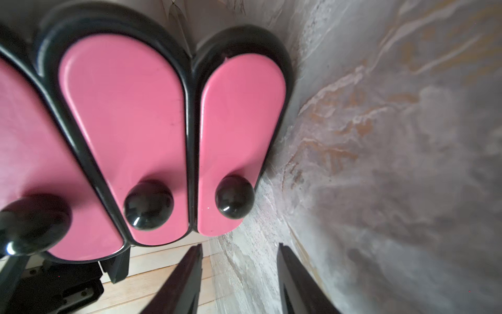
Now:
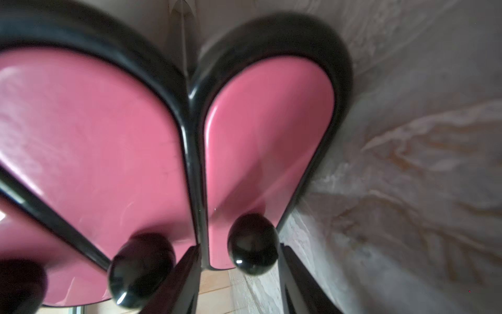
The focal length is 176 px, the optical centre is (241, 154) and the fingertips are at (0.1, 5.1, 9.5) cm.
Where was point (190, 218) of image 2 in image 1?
[185, 168]
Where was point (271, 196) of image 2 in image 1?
[247, 161]
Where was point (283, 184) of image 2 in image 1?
[255, 151]
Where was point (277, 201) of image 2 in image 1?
[253, 166]
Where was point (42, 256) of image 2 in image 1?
[70, 196]
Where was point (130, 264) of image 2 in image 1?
[141, 198]
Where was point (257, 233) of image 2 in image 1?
[238, 188]
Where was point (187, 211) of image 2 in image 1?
[183, 161]
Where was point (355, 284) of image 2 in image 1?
[297, 205]
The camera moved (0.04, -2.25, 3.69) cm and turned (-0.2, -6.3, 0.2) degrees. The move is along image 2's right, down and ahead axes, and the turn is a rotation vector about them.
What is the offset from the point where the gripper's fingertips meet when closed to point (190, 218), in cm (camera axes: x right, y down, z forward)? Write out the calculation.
In image 1: (185, 168)
Lens distortion: small
Without the rotation = (185, 168) rotated by (0.2, 6.3, -0.2) degrees = (206, 167)
Shift in y = 167 - 218 = -51 px
Pixels from centre = 167 - 154 = 13 px
Depth = (focal length × move down - pixels from centre × move ahead) / shift = (176 × (-2.25) - 13 × 3.69) / (-51) = (-396 - 47.97) / (-51) = -443.97 / (-51) = 8.7 cm
Right of the camera ≈ -2.5 cm
Down from the camera ≈ 2.9 cm
From the fingertips = (right, down, depth) - fingertips = (-2.5, 2.9, 8.7) - (0.1, 5.1, 9.5) = (-2.6, -2.2, -0.8) cm
Between the fingers? no
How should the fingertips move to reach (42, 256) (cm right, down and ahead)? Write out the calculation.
In image 1: (70, 196)
Lens distortion: small
Without the rotation = (70, 196) rotated by (0.2, 6.3, -0.2) degrees = (104, 192)
Shift in y = 192 - 256 = -64 px
Pixels from centre = 192 - 154 = 38 px
Depth = (focal length × move down - pixels from centre × move ahead) / shift = (176 × (-2.25) - 38 × 3.69) / (-64) = (-396 - 140.22) / (-64) = -536.22 / (-64) = 8.4 cm
Right of the camera ≈ -9.5 cm
Down from the camera ≈ 4.5 cm
From the fingertips = (right, down, depth) - fingertips = (-9.5, 4.5, 8.4) - (0.1, 5.1, 9.5) = (-9.6, -0.6, -1.1) cm
Between the fingers? no
